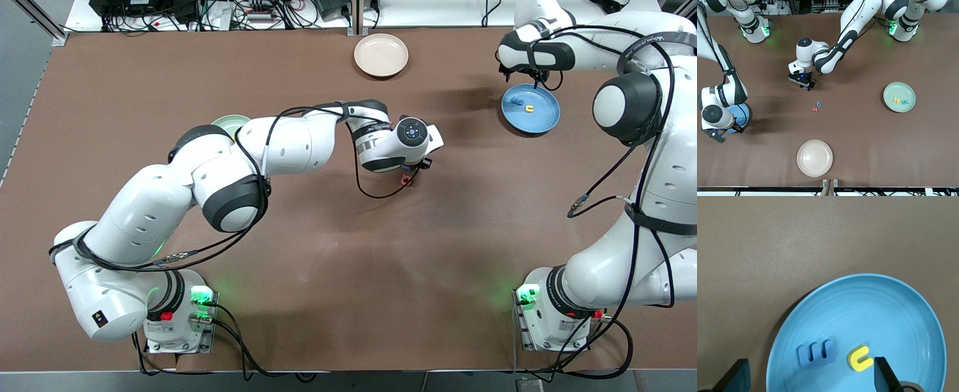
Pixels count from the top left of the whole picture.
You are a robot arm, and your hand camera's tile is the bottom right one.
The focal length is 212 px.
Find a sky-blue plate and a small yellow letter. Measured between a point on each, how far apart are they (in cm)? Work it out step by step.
Sky-blue plate: at (857, 346), depth ≈ 22.7 cm
Small yellow letter: at (861, 361), depth ≈ 22.3 cm
Offset in the image plane ≈ 1.5 cm
Depth offset = 22.7 - 22.3 = 0.4 cm
Straight-line distance = √(offset in the image plane² + depth offset²) = √(1.5² + 0.4²) = 1.6 cm
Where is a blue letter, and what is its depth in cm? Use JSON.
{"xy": [815, 354], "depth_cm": 20.9}
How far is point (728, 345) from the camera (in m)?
0.198
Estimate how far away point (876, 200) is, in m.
0.243
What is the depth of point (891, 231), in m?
0.248
